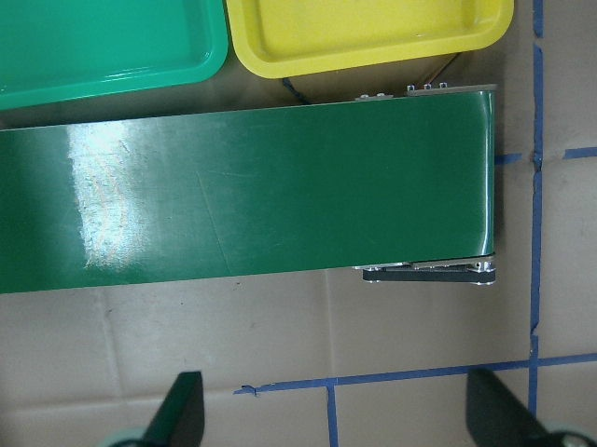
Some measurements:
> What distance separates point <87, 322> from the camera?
about 18.9 inches
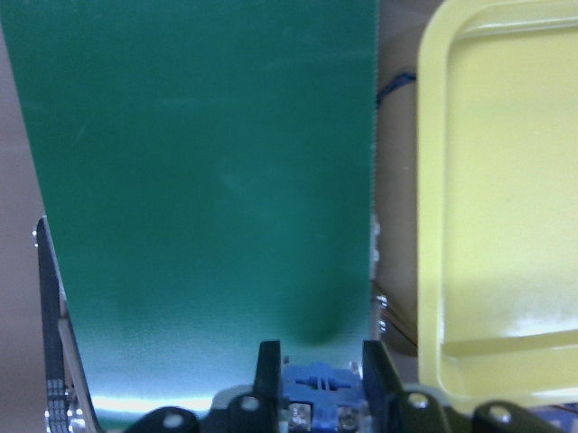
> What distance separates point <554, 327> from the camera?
about 11.5 inches
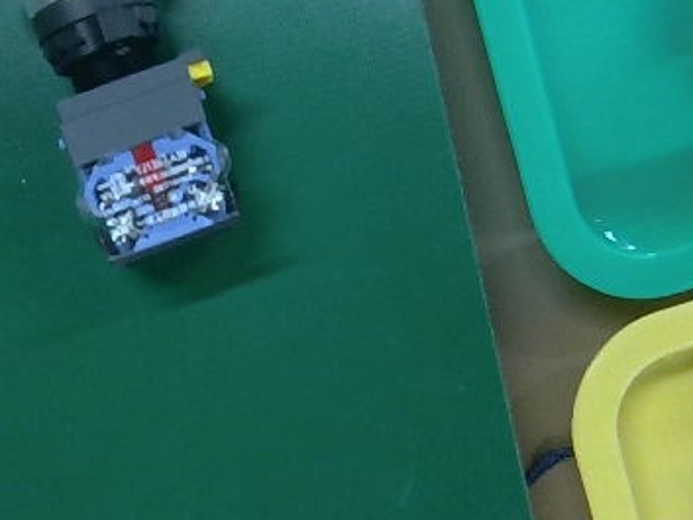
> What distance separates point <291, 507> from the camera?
about 9.2 inches
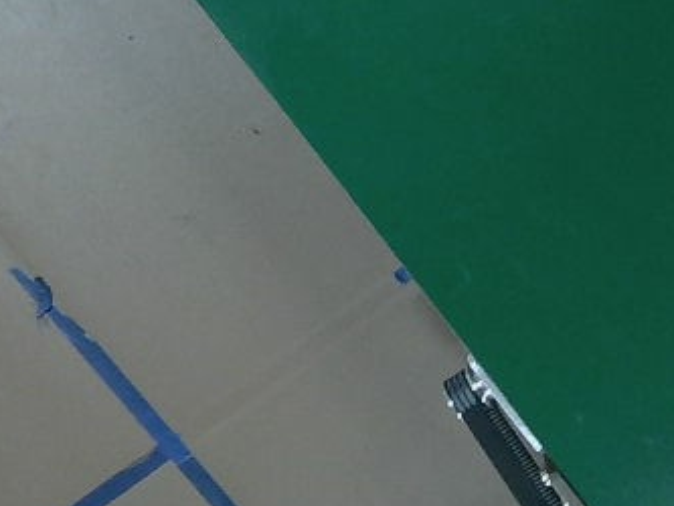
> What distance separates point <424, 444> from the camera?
about 17.5 inches
